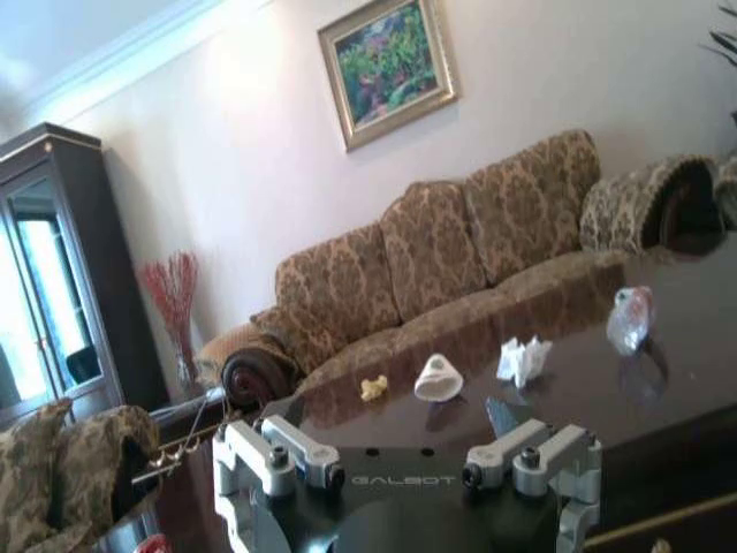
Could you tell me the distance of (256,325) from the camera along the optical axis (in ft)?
6.497

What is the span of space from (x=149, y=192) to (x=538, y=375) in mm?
2994

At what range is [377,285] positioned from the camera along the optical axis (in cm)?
229.2

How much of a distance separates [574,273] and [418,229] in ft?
3.048

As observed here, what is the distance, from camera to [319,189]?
2.646 m

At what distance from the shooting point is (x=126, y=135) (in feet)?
9.251

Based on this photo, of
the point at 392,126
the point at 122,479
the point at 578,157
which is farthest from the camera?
the point at 392,126

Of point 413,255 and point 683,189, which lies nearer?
point 683,189

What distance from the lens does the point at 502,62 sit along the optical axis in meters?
2.440

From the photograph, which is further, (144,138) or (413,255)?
(144,138)

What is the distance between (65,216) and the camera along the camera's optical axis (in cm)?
243.7

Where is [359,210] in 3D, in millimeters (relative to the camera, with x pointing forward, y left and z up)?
(2617, 92, 378)

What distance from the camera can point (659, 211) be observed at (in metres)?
1.506

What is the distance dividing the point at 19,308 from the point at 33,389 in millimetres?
441

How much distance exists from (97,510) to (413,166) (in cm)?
213.6

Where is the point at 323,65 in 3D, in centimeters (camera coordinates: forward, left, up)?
(259.1, 34.8, 113.2)

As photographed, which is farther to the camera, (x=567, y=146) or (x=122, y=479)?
(x=567, y=146)

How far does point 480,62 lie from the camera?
245.9cm

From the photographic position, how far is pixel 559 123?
2.406 m

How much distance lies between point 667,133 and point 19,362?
4.479 meters

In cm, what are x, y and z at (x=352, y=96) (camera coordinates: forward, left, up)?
(257.1, 13.9, 96.1)

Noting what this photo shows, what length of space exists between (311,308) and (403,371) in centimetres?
140.4

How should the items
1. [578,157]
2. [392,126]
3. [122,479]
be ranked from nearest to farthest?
1. [122,479]
2. [578,157]
3. [392,126]
